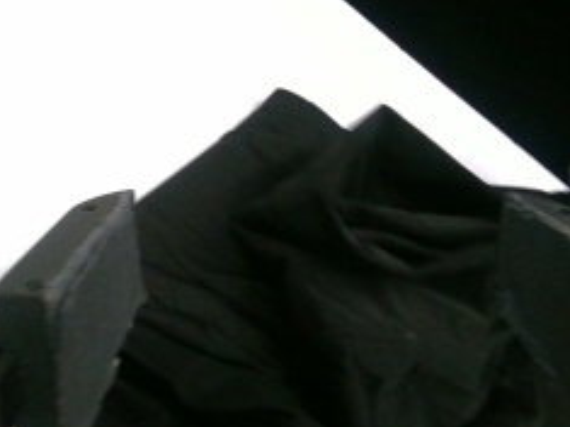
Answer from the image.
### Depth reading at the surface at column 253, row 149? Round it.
It's roughly 24 centimeters from the lens.

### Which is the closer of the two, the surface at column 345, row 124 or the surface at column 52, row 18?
The surface at column 52, row 18 is in front.

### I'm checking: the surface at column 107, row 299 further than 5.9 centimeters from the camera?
Yes

